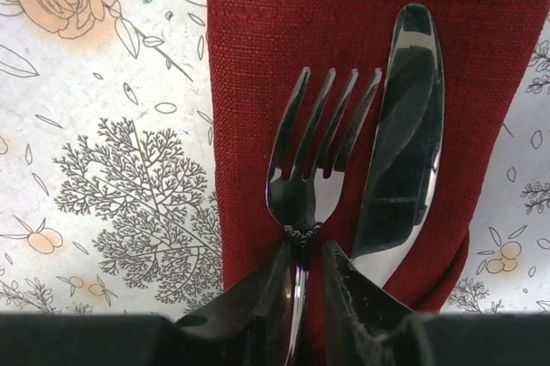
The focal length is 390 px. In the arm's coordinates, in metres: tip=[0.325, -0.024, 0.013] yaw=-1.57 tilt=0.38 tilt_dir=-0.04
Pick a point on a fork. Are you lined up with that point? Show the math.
Fork: at (304, 195)
Where the gripper would land: (305, 247)
Error right in the image ≈ 0.000 m
Error up in the image ≈ 0.027 m
Image right, in the arm's axes = (cos(yaw), sin(yaw)) = (cos(-1.57), sin(-1.57)) = (0.001, -1.000)
Image up, in the arm's axes = (-sin(yaw), cos(yaw)) = (1.000, 0.001)
Move = error right × image right + error up × image up = 0.000 × (0.001, -1.000) + 0.027 × (1.000, 0.001) = (0.027, 0.000) m
Goal = tip + move = (0.325, -0.024) + (0.027, 0.000) = (0.352, -0.024) m
Length of the move = √(0.027² + 0.000²) = 0.027 m
Lined up (within 0.02 m)? 0.027 ≥ 0.02, so no
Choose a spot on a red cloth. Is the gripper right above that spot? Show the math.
Red cloth: at (285, 24)
Where the gripper would land: (305, 247)
Error right in the image ≈ -0.004 m
Error up in the image ≈ 0.080 m
Image right, in the arm's axes = (cos(yaw), sin(yaw)) = (cos(-1.57), sin(-1.57)) = (0.001, -1.000)
Image up, in the arm's axes = (-sin(yaw), cos(yaw)) = (1.000, 0.001)
Move = error right × image right + error up × image up = -0.004 × (0.001, -1.000) + 0.080 × (1.000, 0.001) = (0.080, 0.004) m
Goal = tip + move = (0.325, -0.024) + (0.080, 0.004) = (0.405, -0.020) m
Length of the move = √(0.080² + 0.004²) = 0.080 m
Lined up (within 0.02 m)? 0.080 ≥ 0.02, so no
